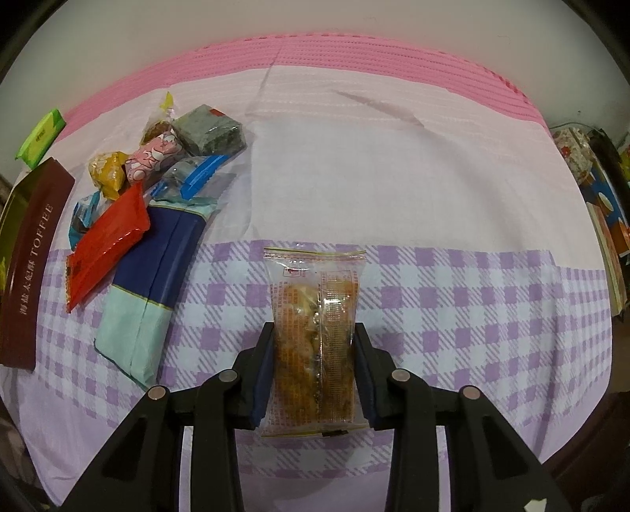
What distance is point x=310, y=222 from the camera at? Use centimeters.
15.0cm
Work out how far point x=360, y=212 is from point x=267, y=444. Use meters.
0.150m
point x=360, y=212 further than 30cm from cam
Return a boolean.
false
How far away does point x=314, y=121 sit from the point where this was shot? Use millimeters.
187mm
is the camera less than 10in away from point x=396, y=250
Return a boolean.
true
